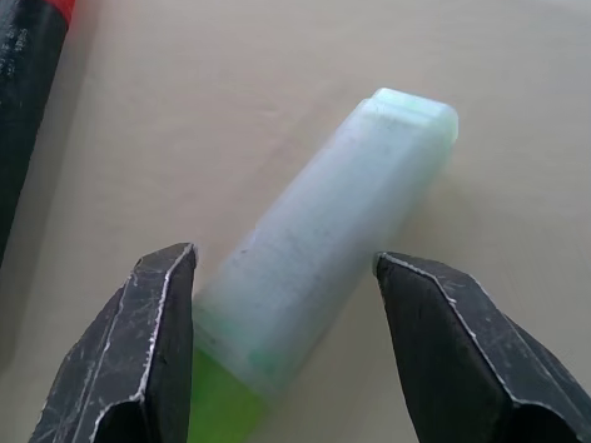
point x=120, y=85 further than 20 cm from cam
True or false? False.
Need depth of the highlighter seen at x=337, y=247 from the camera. About 10.0 cm.
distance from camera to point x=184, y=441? About 7.4 cm.
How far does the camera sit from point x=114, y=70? About 12.4 cm.
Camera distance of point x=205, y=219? About 11.6 cm.
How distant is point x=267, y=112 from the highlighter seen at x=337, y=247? About 4.6 cm.
